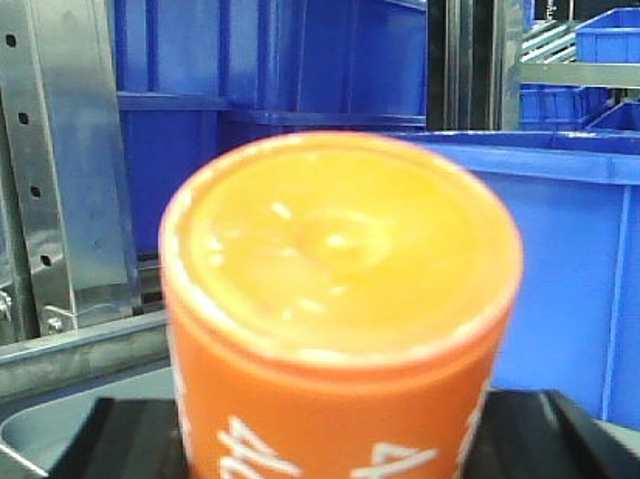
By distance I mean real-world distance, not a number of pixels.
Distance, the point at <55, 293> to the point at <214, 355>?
Around 48.9 cm, point to point.
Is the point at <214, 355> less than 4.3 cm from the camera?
no
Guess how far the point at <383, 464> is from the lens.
Roughly 9.1 cm.
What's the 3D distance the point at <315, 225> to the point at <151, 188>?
Estimated: 77.4 cm.
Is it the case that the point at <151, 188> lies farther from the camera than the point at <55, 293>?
yes
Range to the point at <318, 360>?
Estimated at 8.1 cm.
